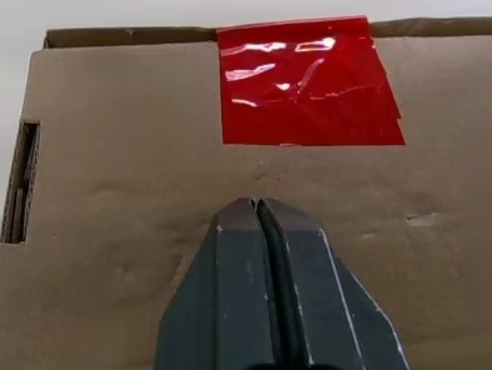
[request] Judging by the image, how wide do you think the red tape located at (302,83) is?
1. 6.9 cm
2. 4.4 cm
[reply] 2
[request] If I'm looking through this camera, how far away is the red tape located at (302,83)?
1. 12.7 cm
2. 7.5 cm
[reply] 1
